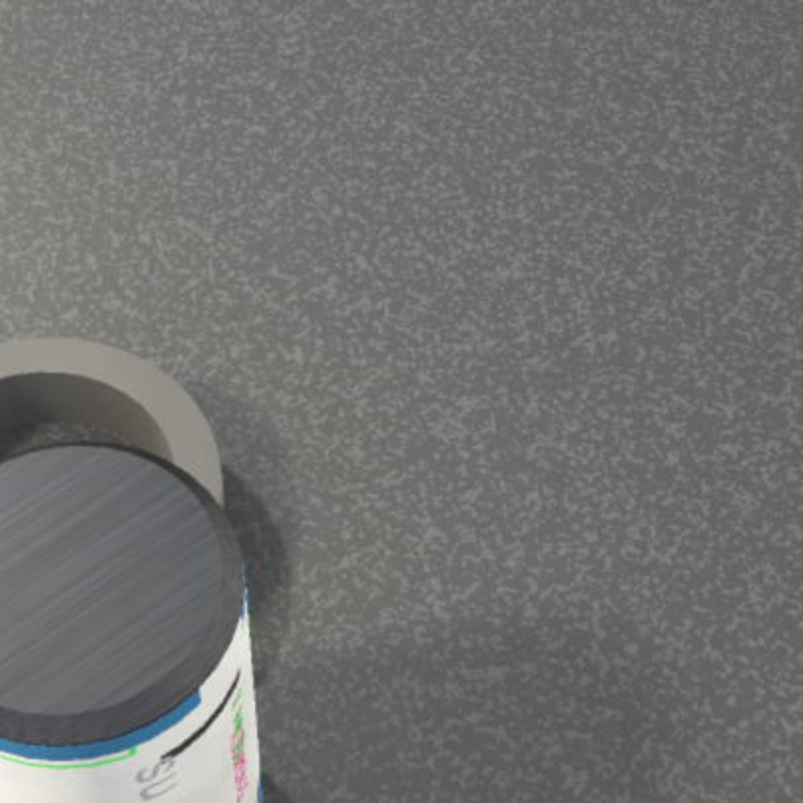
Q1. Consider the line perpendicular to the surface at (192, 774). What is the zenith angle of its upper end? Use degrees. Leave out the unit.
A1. 90

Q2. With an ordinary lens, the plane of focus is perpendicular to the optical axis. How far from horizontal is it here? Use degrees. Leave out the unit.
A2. 36

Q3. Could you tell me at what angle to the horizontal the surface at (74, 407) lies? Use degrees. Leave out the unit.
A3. 90

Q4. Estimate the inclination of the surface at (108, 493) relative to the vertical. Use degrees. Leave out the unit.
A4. 90

